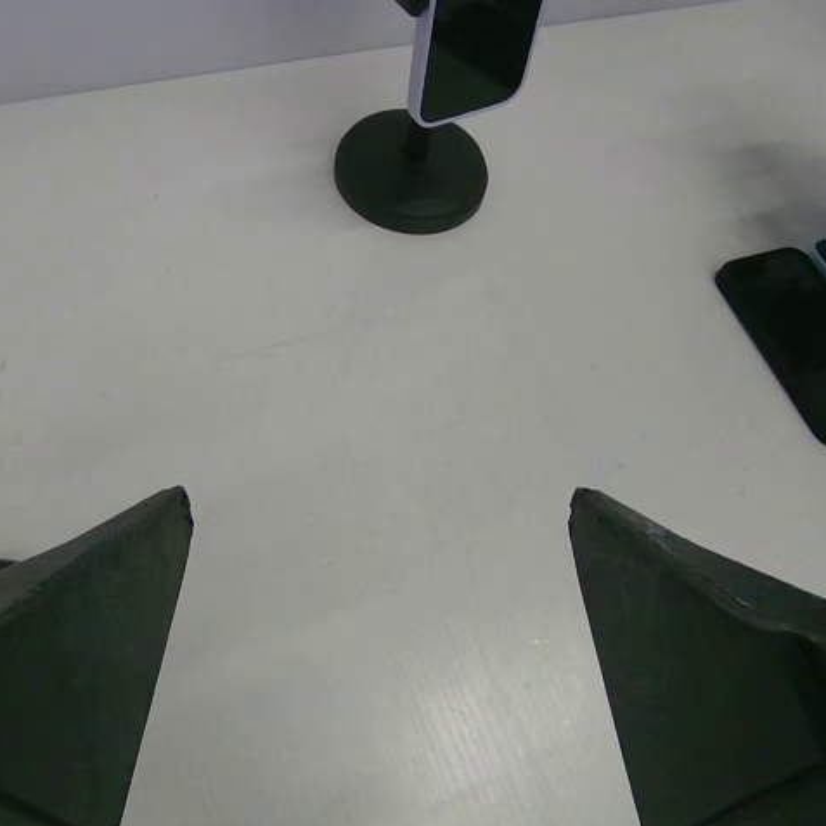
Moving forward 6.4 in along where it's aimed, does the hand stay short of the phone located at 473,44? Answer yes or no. Yes
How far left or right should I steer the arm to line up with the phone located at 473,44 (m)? 0.047 m right
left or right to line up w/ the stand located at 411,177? Right
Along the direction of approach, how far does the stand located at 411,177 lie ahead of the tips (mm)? 357 mm
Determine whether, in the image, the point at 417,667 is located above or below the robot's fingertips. Below
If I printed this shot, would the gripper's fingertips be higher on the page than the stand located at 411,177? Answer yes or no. No
